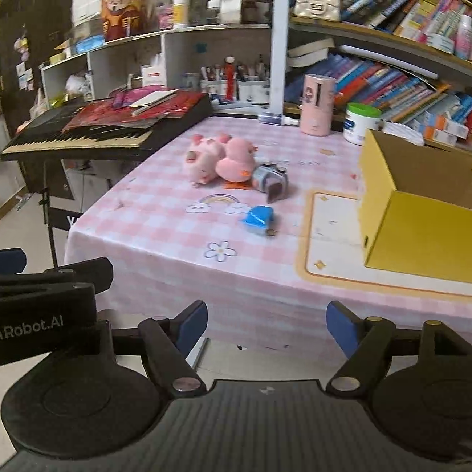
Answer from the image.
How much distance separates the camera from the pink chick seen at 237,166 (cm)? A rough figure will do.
That's 43 centimeters.

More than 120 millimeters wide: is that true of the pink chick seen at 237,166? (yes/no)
No.

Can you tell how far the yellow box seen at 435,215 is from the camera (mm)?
266 millimeters.

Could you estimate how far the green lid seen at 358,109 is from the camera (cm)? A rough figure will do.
Roughly 62 centimeters.

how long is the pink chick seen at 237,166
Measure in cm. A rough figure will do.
That's around 7 centimeters.

